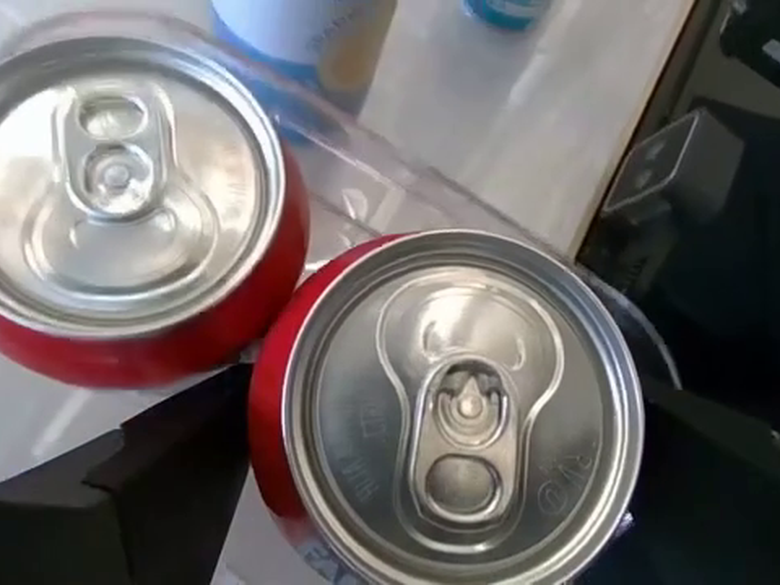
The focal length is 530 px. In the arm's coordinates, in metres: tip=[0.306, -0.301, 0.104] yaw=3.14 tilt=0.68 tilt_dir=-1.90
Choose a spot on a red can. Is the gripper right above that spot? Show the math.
Red can: pixel (457, 405)
Spot straight below the gripper: (434, 389)
Offset right in the picture ≈ -0.008 m, ignoring height (the point only appears right of the landing spot because of the viewpoint)
Offset up in the picture ≈ -0.006 m
Picture right, in the arm's axes = (cos(yaw), sin(yaw)) = (cos(3.14), sin(3.14)) = (-1.000, 0.002)
Picture up, in the arm's axes = (-sin(yaw), cos(yaw)) = (-0.002, -1.000)
Move = offset right · picture right + offset up · picture up = -0.008 · (-1.000, 0.002) + (-0.006) · (-0.002, -1.000) = (0.008, 0.006) m
New position = tip + move = (0.306, -0.301) + (0.008, 0.006) = (0.314, -0.295) m
Length of the move = √(0.008² + 0.006²) = 0.010 m
Lined up (within 0.02 m)? 0.010 < 0.02, so yes
